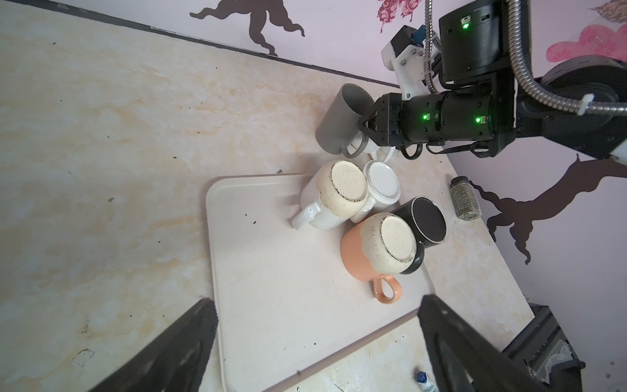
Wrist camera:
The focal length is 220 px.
Where would you grab the black mug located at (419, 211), its left or right side, to pull it in toward the middle of the image?
Left
If the gripper slid straight sideways into the black mug, which side of the black mug, as the camera sees it, would not take the hit, right or left?
Right
